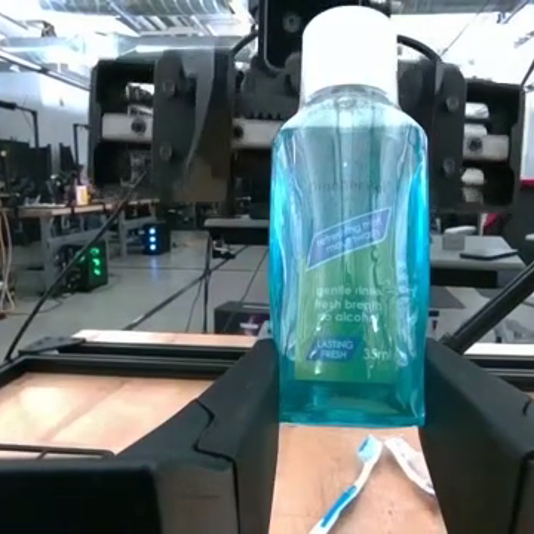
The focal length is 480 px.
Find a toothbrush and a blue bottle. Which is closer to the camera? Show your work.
Toothbrush: pixel (371, 447), depth ≈ 41.9 cm
Blue bottle: pixel (347, 156), depth ≈ 9.5 cm
Comparison: 9.5 < 41.9
Closer to the camera: blue bottle
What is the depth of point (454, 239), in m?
1.26
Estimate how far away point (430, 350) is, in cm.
9.8
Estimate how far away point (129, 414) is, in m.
0.50
